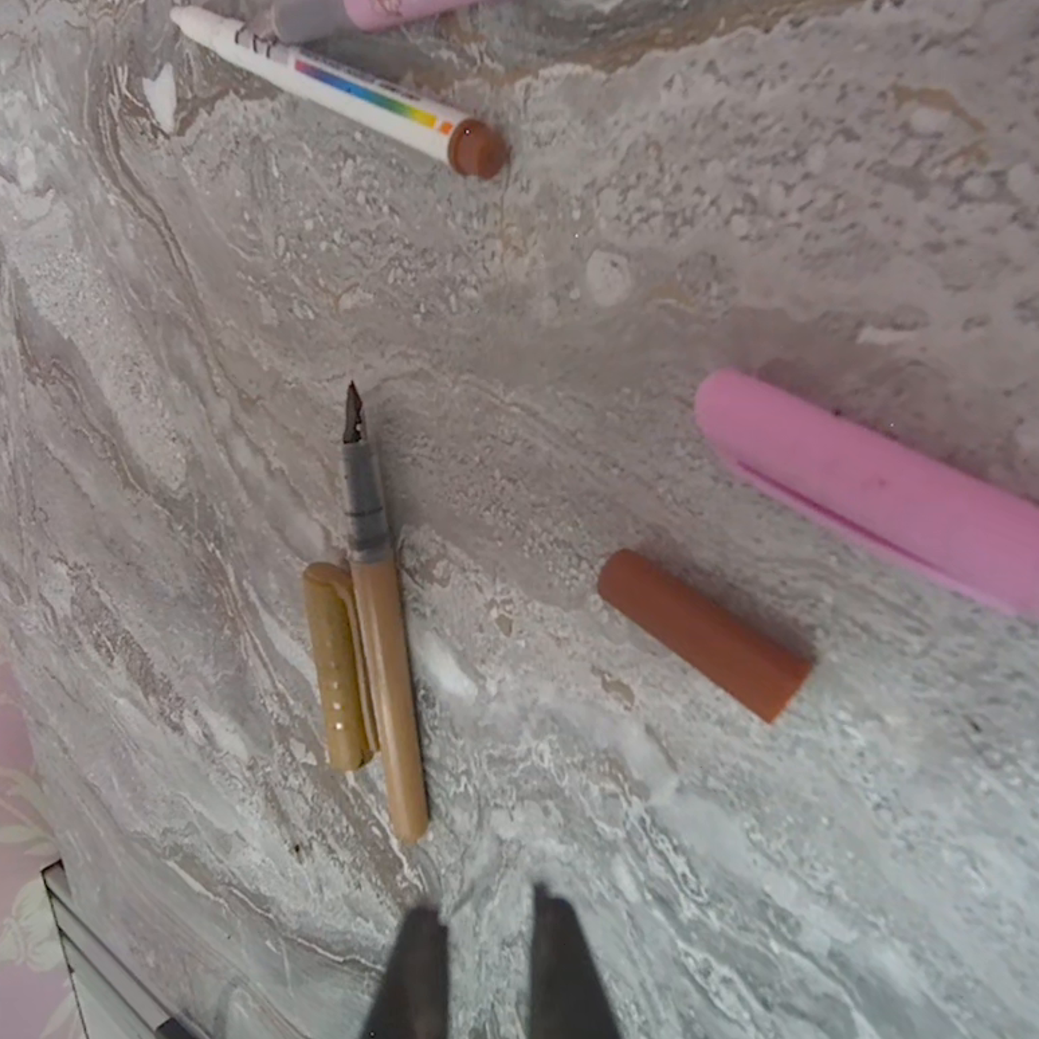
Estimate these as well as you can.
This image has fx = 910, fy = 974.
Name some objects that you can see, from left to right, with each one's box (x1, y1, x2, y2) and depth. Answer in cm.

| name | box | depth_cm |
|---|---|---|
| white marker | [170, 7, 509, 179] | 17.9 |
| yellow pen cap | [303, 562, 376, 773] | 25.8 |
| gold brush pen | [342, 383, 428, 844] | 23.8 |
| brown pen cap | [447, 119, 509, 180] | 17.8 |
| brown pen cap | [597, 550, 812, 722] | 15.5 |

